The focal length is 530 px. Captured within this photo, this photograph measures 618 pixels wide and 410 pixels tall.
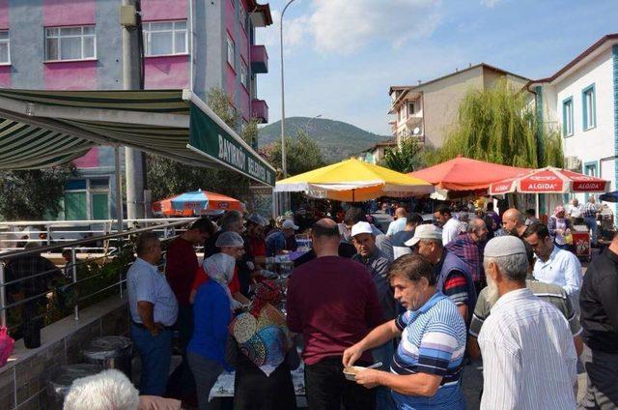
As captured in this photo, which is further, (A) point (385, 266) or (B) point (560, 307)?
(A) point (385, 266)

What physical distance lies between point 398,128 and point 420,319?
2623 inches

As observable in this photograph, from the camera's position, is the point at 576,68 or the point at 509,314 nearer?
the point at 509,314

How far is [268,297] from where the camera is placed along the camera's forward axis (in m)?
3.61

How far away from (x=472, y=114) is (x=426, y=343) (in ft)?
83.4

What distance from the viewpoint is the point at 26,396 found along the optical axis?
3.61 m

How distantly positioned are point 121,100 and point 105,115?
0.93 ft

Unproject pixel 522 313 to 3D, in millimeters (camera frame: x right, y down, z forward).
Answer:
(994, 505, 2475)

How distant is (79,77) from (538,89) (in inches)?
826

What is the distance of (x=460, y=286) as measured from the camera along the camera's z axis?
4.13 meters

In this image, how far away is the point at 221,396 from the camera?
4055 millimetres

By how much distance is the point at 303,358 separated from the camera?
11.5 feet

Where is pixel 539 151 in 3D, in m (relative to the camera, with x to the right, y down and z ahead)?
(10.81, -2.52, 25.00)

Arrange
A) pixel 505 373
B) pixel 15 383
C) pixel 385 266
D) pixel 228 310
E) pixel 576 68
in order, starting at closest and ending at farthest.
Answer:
pixel 505 373, pixel 15 383, pixel 228 310, pixel 385 266, pixel 576 68

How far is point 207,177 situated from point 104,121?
588 inches

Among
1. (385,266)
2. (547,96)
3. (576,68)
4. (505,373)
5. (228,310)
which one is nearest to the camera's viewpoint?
(505,373)

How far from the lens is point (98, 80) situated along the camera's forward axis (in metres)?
21.1

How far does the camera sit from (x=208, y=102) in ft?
66.2

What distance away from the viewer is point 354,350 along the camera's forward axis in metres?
3.21

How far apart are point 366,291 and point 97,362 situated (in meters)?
2.34

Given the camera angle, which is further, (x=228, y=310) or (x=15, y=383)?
(x=228, y=310)

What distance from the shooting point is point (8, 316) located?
4.66 metres

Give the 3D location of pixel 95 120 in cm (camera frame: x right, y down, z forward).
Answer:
(-155, -61, 386)
